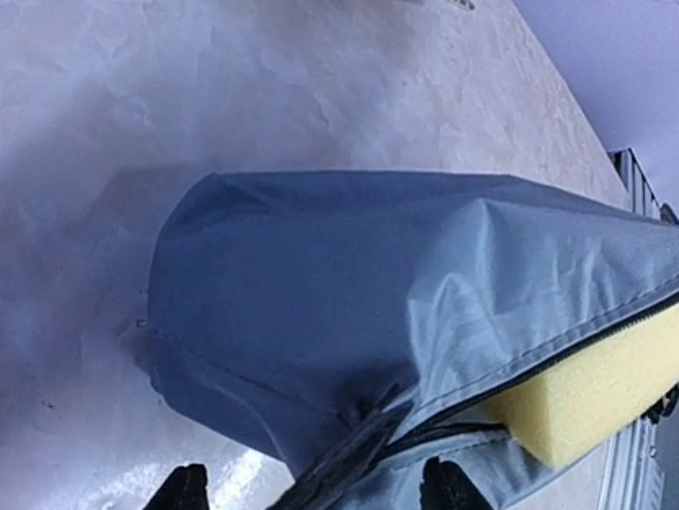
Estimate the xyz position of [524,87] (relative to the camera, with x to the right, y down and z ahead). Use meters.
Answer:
(0.145, -0.127, 0.418)

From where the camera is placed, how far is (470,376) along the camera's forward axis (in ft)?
0.350

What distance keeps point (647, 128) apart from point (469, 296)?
1.938ft

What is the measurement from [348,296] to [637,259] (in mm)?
71

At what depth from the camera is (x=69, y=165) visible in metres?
0.156

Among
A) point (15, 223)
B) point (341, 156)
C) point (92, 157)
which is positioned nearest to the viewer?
point (15, 223)

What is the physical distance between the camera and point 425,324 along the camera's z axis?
4.09 inches

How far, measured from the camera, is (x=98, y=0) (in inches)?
6.87

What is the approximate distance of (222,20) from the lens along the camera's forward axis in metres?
0.214

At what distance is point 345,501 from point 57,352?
0.287 feet

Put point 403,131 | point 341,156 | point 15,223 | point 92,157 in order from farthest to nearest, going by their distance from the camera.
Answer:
1. point 403,131
2. point 341,156
3. point 92,157
4. point 15,223

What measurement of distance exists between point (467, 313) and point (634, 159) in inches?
23.93

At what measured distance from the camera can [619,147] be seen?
612mm

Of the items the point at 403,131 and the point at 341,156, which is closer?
the point at 341,156

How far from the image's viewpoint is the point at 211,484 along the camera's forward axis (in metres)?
0.163

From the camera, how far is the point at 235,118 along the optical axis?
0.207m

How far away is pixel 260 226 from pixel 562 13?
524 mm

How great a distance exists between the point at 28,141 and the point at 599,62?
570mm

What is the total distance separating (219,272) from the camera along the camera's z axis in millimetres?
134

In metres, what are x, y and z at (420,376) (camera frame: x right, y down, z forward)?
(0.014, 0.021, 0.100)

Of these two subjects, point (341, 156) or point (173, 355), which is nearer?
point (173, 355)

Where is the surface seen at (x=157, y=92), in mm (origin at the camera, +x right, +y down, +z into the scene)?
(-62, -55, 184)
